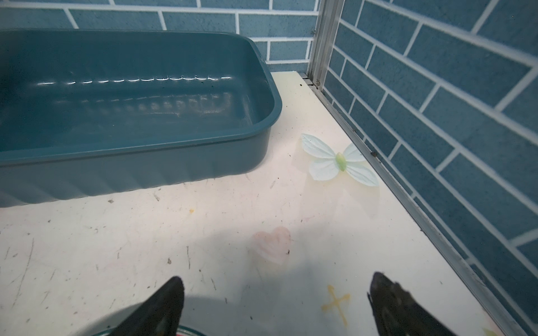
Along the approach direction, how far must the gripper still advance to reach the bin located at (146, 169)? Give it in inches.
3.7in.
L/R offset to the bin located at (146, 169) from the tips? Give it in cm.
Left 11.3cm.
